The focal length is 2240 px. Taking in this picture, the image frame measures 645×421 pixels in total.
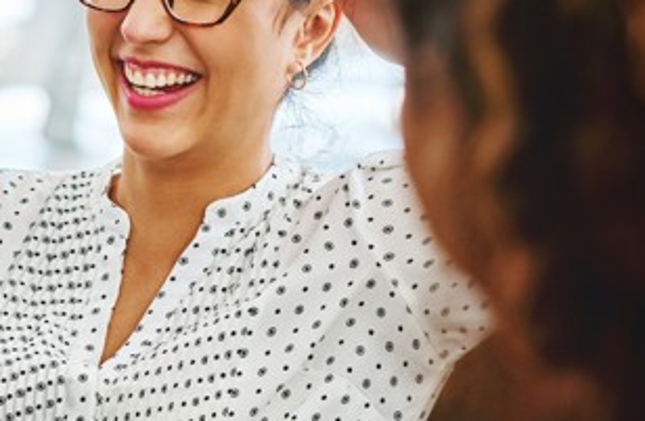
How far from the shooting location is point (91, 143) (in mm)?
3973

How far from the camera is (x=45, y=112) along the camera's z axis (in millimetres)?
4541

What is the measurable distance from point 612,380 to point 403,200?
37.8 inches

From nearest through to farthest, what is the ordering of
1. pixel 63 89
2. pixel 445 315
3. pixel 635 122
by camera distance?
pixel 635 122 < pixel 445 315 < pixel 63 89

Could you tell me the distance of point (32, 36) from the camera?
4.28 m

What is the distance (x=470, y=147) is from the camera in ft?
2.51

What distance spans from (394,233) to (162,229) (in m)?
0.23

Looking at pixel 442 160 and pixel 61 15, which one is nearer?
pixel 442 160

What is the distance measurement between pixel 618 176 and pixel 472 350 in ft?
3.14

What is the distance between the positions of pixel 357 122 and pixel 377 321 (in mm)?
2346

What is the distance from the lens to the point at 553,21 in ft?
2.42

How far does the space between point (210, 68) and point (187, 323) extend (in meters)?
0.21

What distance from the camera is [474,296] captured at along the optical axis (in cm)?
164

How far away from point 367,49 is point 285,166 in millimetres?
148

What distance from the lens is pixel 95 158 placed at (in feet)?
12.5

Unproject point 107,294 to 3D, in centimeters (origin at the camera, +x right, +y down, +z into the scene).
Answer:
(-17, 7, 178)

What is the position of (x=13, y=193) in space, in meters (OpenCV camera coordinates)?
(-0.26, -0.01, 1.85)

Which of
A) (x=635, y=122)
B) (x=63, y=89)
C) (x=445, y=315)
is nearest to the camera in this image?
(x=635, y=122)

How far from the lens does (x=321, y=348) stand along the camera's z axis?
5.50 feet

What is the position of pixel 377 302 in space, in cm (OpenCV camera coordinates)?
(4, 7, 168)

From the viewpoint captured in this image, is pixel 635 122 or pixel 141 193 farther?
pixel 141 193

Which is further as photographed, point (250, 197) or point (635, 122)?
point (250, 197)

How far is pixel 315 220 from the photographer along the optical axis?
1.73m
